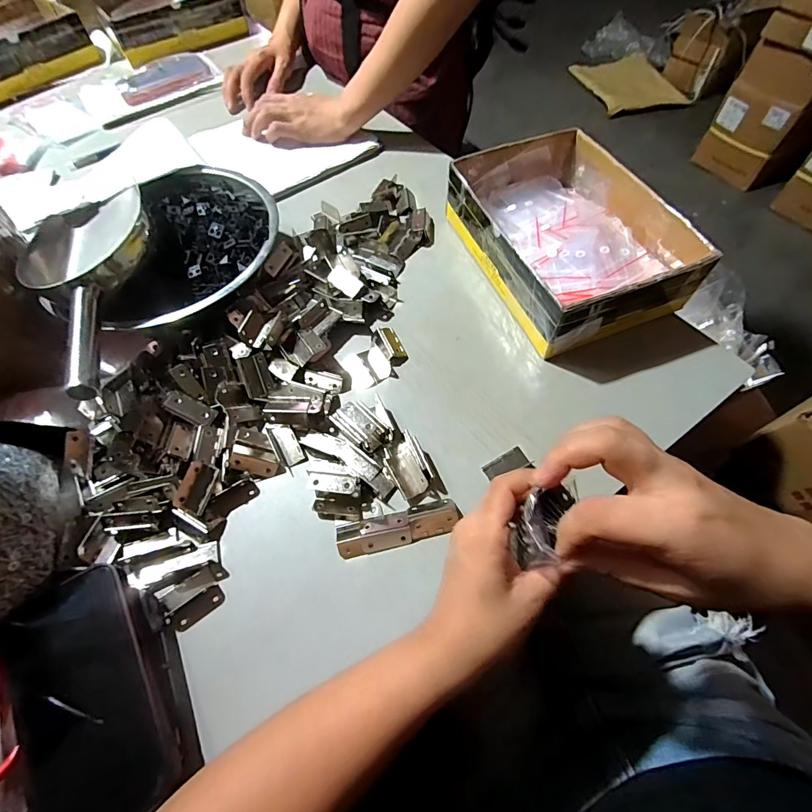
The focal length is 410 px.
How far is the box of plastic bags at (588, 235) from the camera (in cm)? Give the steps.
Opposite edges: (513, 142), (638, 326)
Actual size ≈ 24.9 cm
Size in pixels = √((638 − 513)² + (326 − 142)²) = 222 px
Depth = focal length × actual size ÷ size in pixels = 410 × 24.9 ÷ 222 = 46.0 cm
